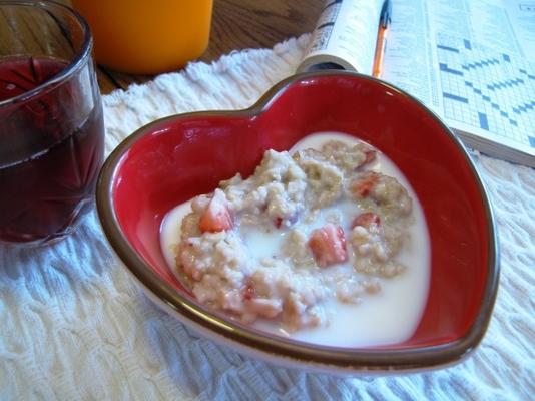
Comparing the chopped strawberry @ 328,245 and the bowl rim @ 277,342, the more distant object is the chopped strawberry.
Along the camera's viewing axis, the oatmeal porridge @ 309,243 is 12.4 inches out.
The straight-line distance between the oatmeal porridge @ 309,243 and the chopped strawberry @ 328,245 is 0.3 inches.
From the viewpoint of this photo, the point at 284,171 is 13.3 inches away.
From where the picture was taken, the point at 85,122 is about 12.8 inches away.
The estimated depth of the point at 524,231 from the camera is 14.7 inches.
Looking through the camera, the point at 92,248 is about 13.2 inches away.
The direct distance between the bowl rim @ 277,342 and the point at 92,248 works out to 4.5 inches.
